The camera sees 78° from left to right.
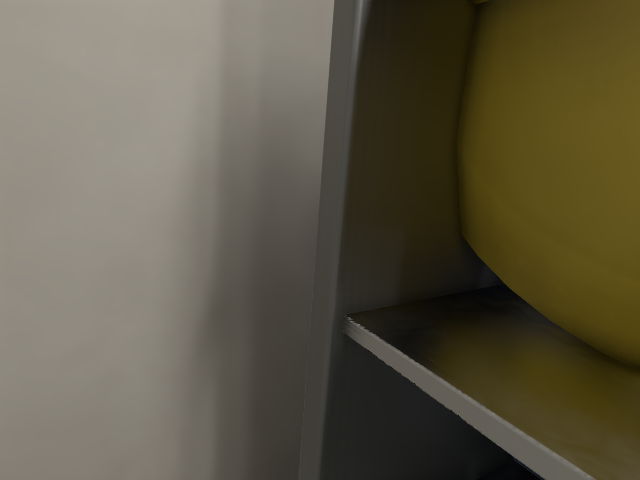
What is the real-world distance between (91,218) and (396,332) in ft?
1.899

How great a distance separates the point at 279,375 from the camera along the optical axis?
3.382 feet

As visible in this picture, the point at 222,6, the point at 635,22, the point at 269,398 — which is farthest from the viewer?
the point at 269,398

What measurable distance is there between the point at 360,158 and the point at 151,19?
0.479 metres

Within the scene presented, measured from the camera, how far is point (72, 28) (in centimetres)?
64.2

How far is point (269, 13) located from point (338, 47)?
0.374 metres

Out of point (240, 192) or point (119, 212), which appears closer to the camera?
point (119, 212)

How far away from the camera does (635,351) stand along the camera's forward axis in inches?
18.84

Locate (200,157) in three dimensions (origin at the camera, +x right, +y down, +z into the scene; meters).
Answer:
(-0.243, -0.168, 0.797)

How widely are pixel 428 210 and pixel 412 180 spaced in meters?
0.065

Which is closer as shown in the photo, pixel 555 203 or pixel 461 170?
pixel 555 203

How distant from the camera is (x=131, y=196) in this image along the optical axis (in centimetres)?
74.6

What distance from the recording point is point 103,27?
2.177 feet

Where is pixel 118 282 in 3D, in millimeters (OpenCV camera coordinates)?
(-395, 83, 768)

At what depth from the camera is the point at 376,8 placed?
50.0 centimetres

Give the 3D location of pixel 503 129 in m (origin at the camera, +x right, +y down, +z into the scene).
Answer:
(0.264, -0.159, 0.564)

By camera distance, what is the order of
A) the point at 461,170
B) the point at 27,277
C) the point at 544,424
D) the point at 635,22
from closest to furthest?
the point at 544,424, the point at 635,22, the point at 461,170, the point at 27,277

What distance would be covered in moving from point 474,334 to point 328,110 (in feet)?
1.243

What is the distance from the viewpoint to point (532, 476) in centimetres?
96.0

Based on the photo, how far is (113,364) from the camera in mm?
799

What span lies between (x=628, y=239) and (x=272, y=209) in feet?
2.160

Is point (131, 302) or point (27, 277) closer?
point (27, 277)

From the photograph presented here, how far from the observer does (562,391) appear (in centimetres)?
43.2
